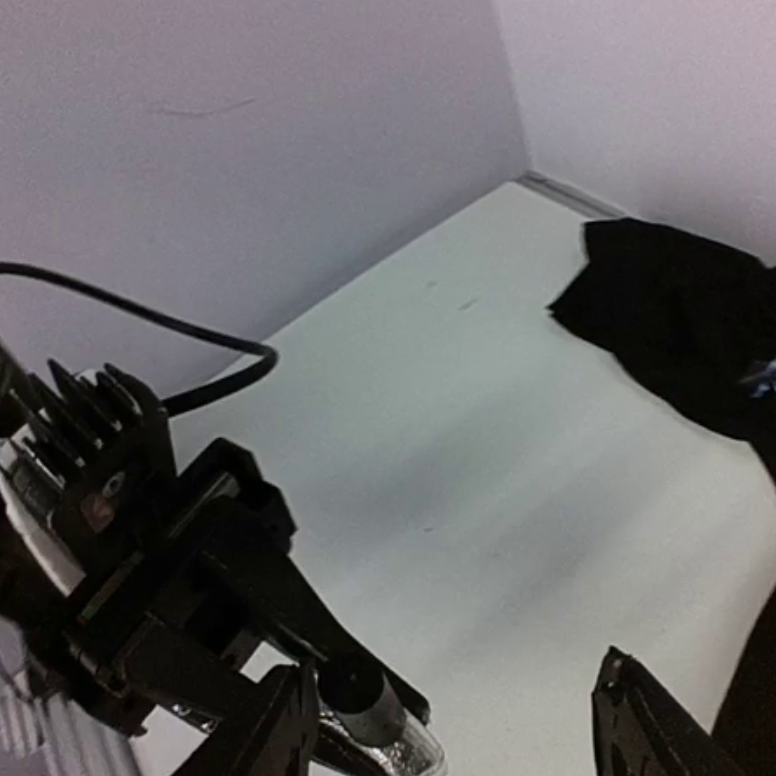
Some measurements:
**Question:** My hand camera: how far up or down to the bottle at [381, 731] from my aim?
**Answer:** down 41 mm

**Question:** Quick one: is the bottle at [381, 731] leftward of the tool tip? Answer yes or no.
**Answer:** yes

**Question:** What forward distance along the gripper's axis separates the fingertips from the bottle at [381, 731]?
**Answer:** 14 mm

